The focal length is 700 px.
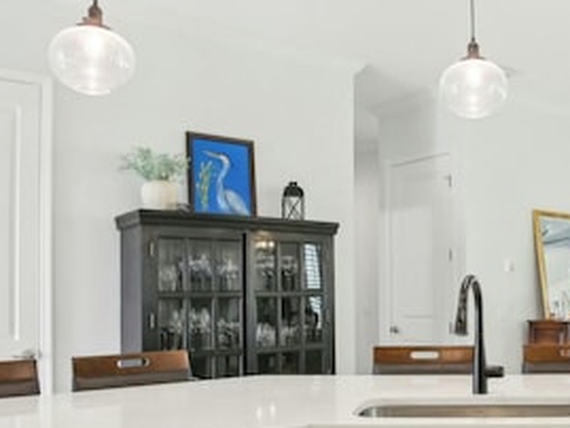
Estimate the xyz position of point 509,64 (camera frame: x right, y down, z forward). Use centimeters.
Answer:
(156, -104, 484)

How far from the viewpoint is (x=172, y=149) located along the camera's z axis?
433cm

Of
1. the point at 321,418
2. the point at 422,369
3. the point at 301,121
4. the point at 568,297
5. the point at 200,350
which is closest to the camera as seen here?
the point at 321,418

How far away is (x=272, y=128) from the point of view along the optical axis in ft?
15.4

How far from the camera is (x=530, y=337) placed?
5.45 metres

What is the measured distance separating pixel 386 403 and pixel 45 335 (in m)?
2.32

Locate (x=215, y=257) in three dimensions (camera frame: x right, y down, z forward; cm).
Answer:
(-36, 24, 396)

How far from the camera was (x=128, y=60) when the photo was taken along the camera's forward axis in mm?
2531

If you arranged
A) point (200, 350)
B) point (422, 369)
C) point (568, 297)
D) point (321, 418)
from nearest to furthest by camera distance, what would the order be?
point (321, 418), point (422, 369), point (200, 350), point (568, 297)

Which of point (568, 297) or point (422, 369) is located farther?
point (568, 297)

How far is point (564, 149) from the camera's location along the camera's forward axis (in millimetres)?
5989

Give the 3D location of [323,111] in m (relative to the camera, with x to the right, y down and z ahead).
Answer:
(0.28, -0.68, 4.88)

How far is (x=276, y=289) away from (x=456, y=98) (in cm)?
180

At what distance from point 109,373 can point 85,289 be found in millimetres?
1397

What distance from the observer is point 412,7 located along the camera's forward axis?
13.1 feet

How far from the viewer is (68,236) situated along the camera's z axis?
3.99m

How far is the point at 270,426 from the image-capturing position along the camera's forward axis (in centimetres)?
164

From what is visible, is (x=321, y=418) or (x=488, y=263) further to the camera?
(x=488, y=263)

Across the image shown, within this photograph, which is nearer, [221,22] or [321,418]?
[321,418]

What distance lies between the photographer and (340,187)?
4.85m

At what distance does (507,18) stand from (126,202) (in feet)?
7.86

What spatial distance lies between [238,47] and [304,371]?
203 centimetres

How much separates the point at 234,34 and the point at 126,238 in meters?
1.42
